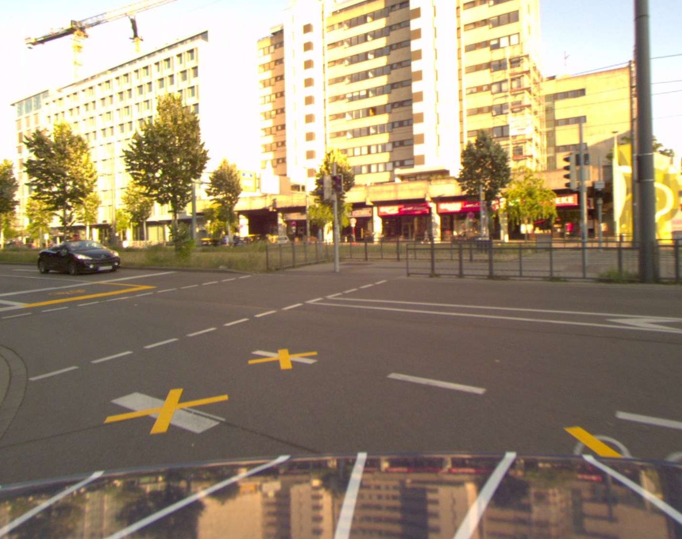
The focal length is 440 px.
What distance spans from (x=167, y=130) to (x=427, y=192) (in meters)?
31.4

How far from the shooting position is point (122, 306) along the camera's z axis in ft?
35.1

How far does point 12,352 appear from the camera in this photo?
7054 mm

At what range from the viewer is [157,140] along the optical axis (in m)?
17.8

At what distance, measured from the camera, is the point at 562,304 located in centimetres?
824

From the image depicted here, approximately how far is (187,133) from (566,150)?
52478mm

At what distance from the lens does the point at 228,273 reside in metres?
15.7

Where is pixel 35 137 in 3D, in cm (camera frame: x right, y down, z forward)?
(-1613, -708, 2372)

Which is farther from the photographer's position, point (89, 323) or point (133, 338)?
point (89, 323)

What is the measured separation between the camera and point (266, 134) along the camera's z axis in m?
74.3

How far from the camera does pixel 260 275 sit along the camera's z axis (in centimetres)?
1515

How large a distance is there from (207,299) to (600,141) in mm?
57863

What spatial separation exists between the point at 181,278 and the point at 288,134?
5678 centimetres

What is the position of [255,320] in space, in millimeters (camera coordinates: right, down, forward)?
(-1543, 906, 8262)

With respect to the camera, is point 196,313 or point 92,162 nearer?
point 196,313

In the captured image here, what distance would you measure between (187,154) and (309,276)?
883cm

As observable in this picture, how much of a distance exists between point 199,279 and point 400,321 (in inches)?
378

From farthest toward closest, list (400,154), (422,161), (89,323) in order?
1. (400,154)
2. (422,161)
3. (89,323)

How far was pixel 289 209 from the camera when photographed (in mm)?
58130

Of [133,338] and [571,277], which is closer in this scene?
[133,338]

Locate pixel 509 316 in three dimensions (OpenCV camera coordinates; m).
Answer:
(2.93, 0.80, 7.53)

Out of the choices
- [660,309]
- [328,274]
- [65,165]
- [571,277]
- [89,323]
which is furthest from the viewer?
[65,165]

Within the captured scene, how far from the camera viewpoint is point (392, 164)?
61390 mm
